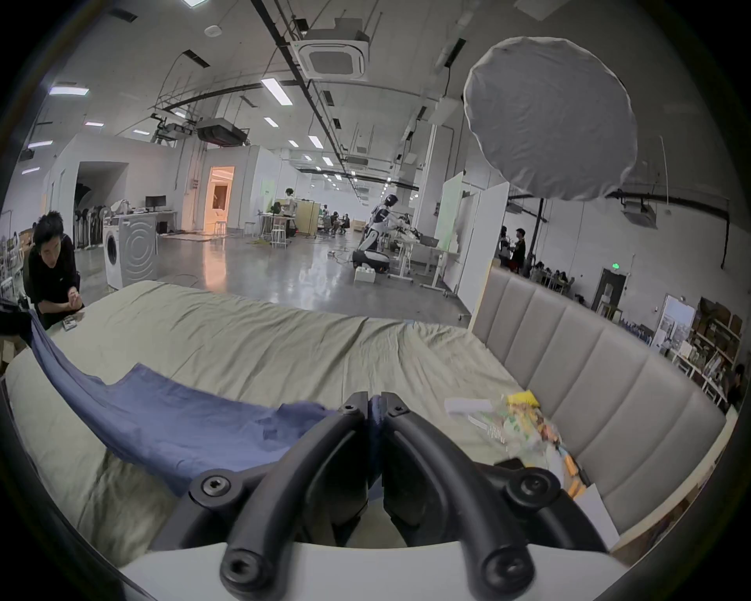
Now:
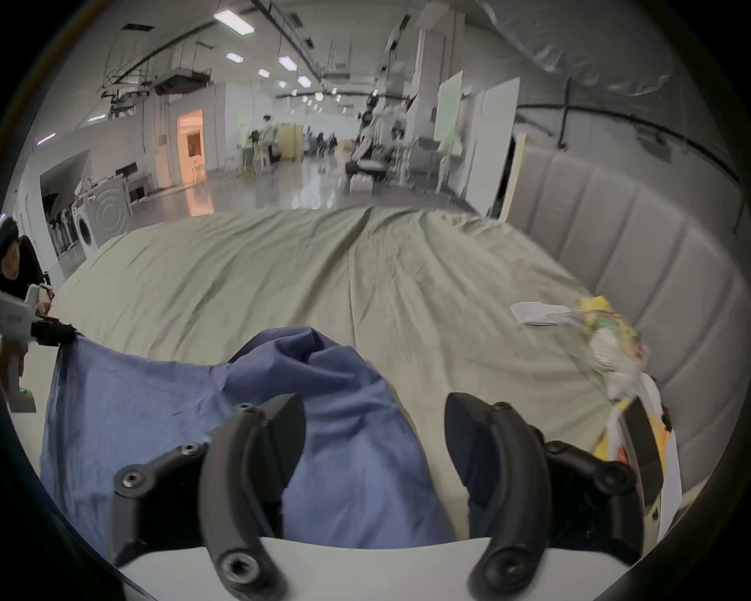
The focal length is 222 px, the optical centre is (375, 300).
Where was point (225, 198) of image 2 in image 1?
[239, 262]
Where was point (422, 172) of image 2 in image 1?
[422, 263]
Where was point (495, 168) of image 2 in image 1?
[483, 267]
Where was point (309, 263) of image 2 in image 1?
[319, 363]
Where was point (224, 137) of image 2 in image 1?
[249, 201]
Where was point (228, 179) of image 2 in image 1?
[245, 243]
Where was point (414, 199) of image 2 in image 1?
[411, 293]
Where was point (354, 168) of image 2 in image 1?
[361, 258]
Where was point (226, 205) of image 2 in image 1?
[240, 269]
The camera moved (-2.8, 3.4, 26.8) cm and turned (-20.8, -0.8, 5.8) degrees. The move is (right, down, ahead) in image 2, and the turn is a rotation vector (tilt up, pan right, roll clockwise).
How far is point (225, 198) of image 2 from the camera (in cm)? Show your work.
Match in image 1: (239, 262)
Lens distortion: too large to triangulate
Depth by eye ≈ 277.7 cm
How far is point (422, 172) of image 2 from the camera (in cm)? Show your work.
Match in image 1: (422, 263)
Lens distortion: too large to triangulate
Depth by eye ≈ 455.8 cm
